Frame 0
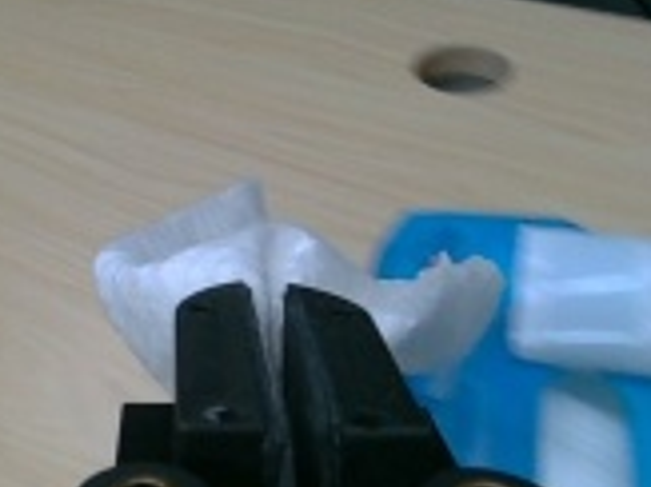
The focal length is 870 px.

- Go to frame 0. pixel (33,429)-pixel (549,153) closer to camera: Pixel (33,429).
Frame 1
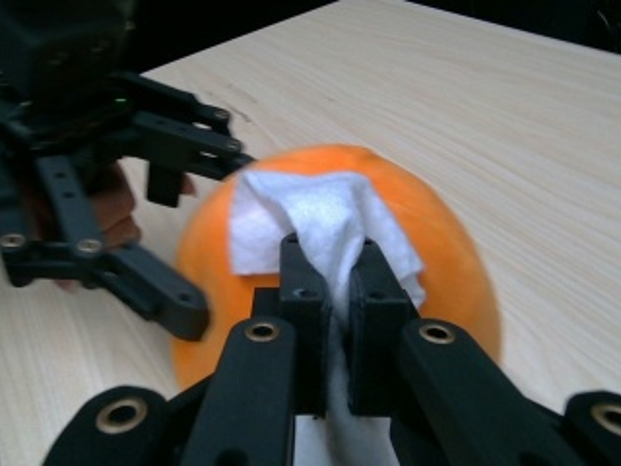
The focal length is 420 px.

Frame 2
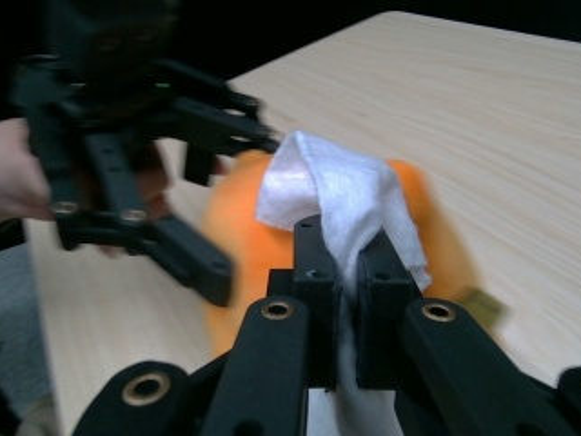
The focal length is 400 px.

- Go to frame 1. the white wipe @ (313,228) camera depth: 9 centimeters.
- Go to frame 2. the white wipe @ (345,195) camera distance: 9 centimeters.
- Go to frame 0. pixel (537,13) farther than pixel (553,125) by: 8 centimeters.
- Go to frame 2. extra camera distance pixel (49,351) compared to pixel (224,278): 15 centimeters.
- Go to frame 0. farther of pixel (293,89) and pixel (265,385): Pixel (293,89).
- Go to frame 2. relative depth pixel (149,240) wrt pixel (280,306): 8 centimeters.
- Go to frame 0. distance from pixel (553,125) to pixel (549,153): 2 centimeters.
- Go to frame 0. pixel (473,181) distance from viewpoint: 40 centimeters.
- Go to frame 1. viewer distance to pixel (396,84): 43 centimeters.
